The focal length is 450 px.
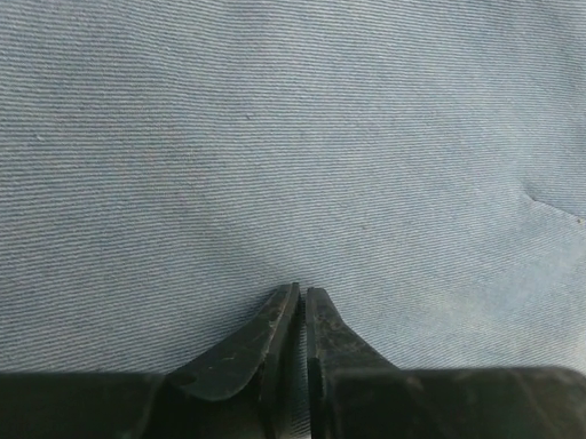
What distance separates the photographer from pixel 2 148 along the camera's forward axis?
4.28 inches

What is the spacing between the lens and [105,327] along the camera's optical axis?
0.389 ft

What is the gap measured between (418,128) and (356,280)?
0.195 ft

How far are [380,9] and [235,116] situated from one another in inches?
2.54

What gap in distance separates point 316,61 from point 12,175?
91 millimetres

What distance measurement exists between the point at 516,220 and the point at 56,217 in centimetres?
17.2

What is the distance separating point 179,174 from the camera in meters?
0.125

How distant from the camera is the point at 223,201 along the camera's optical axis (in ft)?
0.422

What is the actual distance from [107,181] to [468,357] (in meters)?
0.150

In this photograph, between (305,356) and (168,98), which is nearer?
(305,356)

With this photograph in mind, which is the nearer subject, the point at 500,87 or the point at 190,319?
the point at 190,319

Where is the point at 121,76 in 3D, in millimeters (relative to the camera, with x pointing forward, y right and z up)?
(121, -45, 38)

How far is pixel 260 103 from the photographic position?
0.444 ft

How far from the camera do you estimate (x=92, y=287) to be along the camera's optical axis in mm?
117

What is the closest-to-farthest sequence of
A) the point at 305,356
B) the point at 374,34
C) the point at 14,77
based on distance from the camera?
the point at 305,356, the point at 14,77, the point at 374,34

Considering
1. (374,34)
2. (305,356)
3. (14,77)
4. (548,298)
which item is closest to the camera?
(305,356)

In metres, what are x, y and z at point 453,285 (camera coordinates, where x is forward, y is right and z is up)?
(0.172, 0.063, -0.026)

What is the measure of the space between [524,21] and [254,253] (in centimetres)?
14.5

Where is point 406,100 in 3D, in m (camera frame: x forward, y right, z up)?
(0.159, 0.040, 0.043)

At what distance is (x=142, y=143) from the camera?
0.402ft

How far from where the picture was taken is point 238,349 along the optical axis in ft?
0.293

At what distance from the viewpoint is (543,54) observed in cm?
18.4

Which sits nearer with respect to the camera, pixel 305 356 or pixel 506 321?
pixel 305 356
